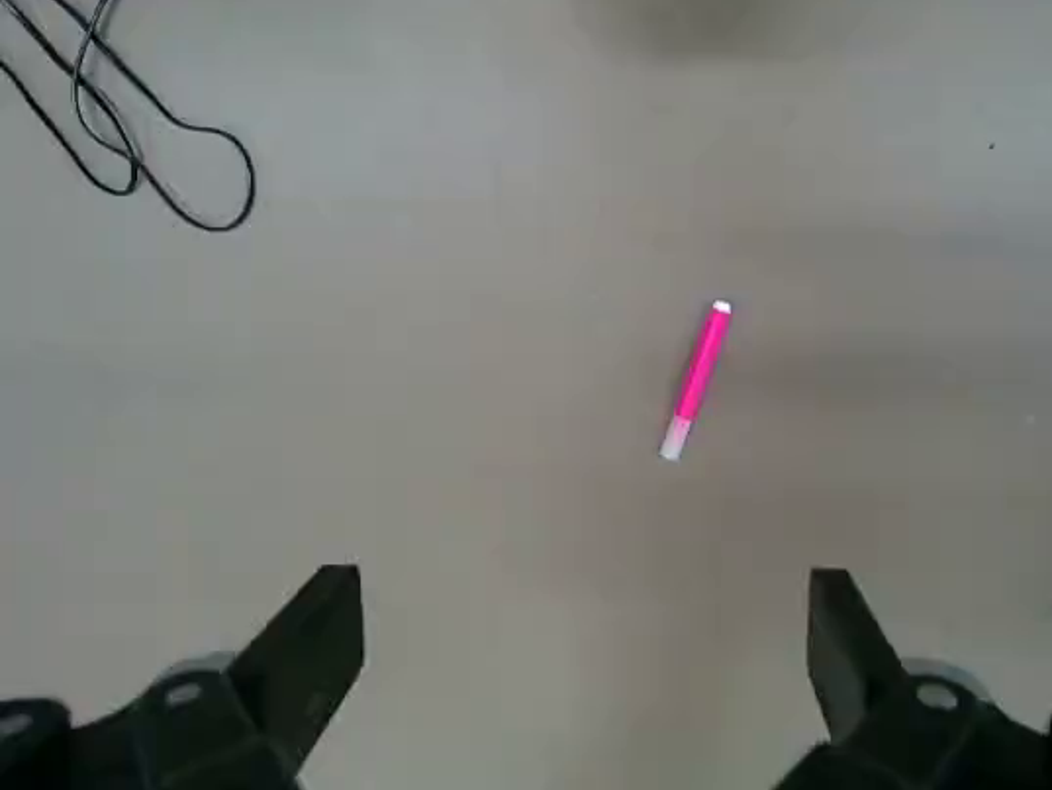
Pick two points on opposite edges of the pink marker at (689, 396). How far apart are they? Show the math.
Physical size ≈ 13.5 cm
Edge pixels: (668, 460), (723, 300)
Apparent size = √((723 − 668)² + (460 − 300)²) = 169 px
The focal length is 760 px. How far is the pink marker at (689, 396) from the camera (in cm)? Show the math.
Distance = focal length × physical size ÷ apparent size = 760 × 13.5 ÷ 169 = 60.7 cm
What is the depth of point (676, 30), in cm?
55.4
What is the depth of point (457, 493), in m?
0.62
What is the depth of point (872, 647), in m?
0.11
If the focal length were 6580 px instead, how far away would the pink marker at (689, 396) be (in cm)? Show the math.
Distance = focal length × physical size ÷ apparent size = 6580 × 13.5 ÷ 169 = 525.6 cm
